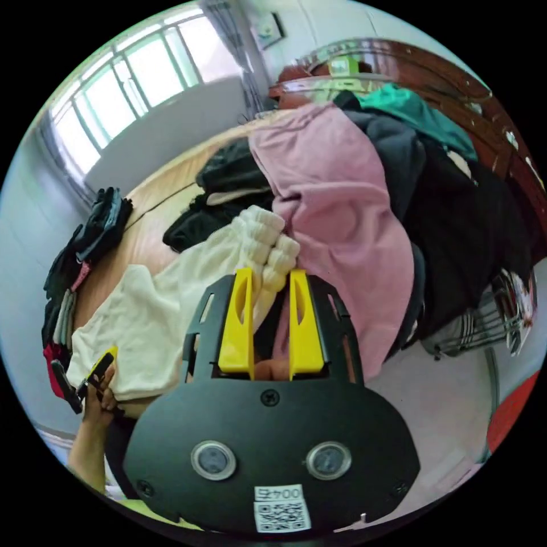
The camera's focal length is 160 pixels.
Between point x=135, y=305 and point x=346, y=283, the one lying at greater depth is point x=135, y=305.
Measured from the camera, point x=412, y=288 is 184 mm away.
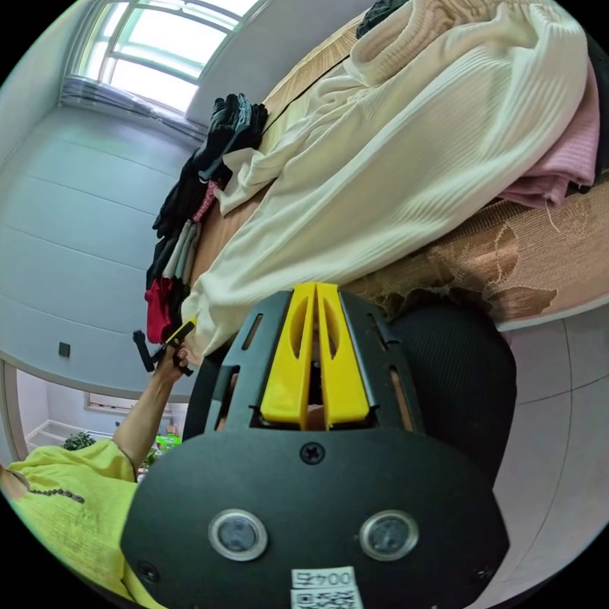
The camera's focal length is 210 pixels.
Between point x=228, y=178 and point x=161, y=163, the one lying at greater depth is point x=161, y=163.
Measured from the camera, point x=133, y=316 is 1646 mm away.
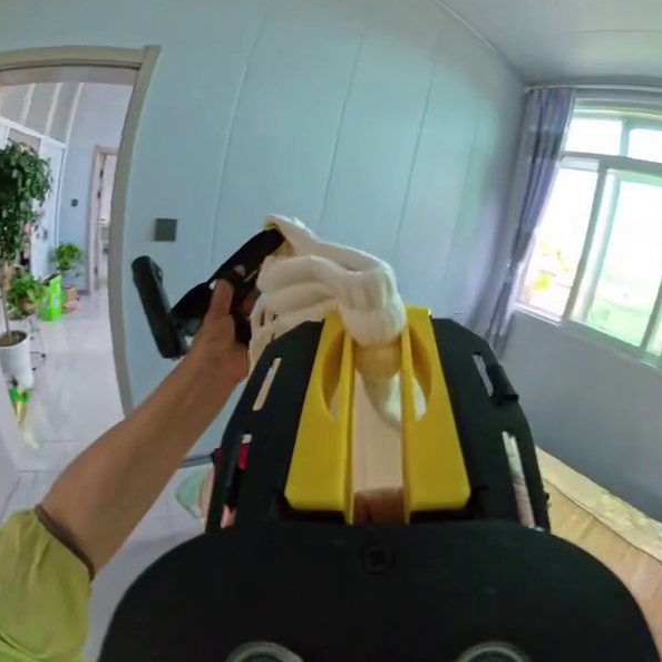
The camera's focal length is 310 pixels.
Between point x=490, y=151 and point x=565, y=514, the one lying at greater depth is point x=490, y=151.
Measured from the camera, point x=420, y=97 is 1992 mm away.
